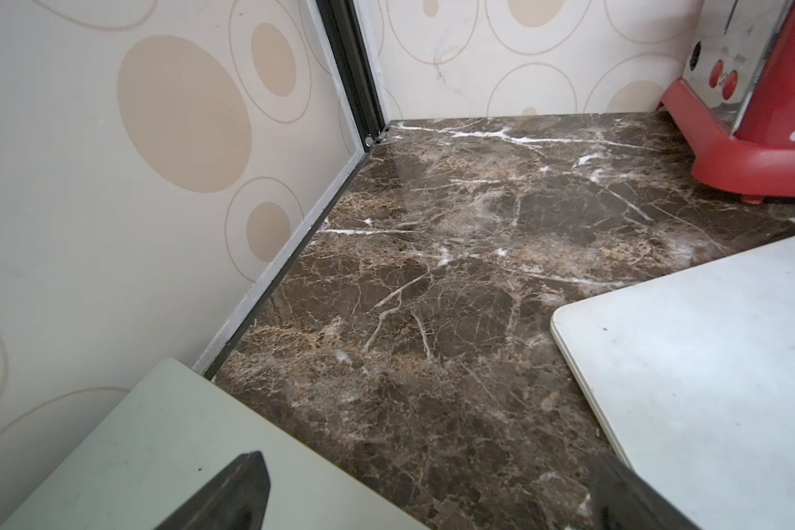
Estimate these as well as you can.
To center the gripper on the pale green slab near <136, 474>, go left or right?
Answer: Left.
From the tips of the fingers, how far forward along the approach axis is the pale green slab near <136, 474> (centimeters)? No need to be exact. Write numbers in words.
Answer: Five centimetres.
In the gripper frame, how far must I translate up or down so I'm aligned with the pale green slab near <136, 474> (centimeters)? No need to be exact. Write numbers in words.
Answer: Down eight centimetres.
